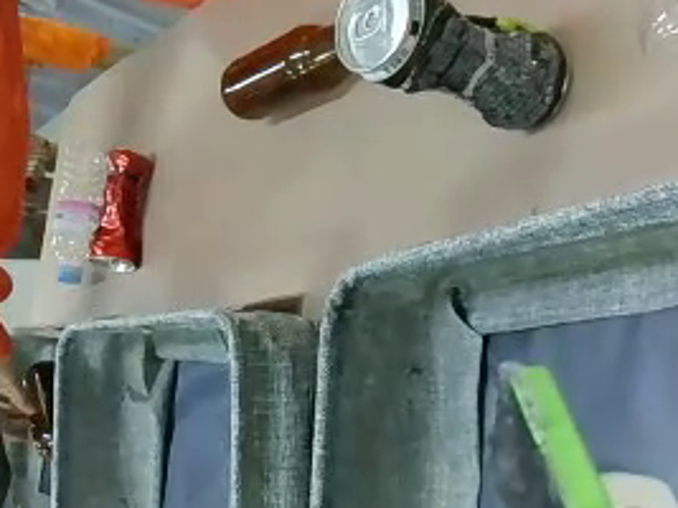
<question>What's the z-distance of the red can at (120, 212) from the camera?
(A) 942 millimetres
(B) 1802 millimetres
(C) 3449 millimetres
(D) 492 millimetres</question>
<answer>(A)</answer>
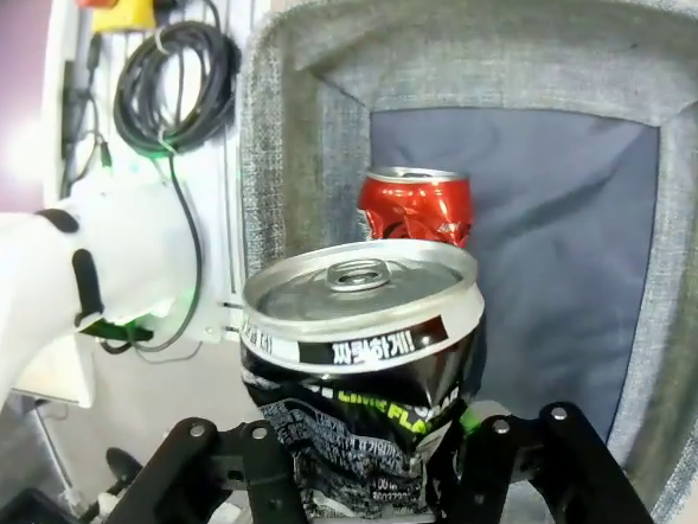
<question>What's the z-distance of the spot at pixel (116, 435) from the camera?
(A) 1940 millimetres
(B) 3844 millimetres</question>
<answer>(A)</answer>
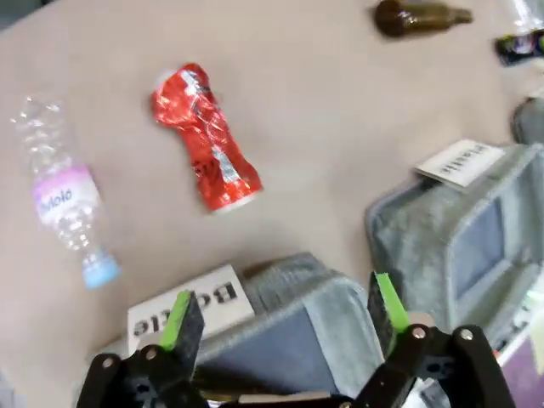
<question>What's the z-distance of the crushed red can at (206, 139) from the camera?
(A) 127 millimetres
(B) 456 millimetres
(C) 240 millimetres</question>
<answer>(C)</answer>
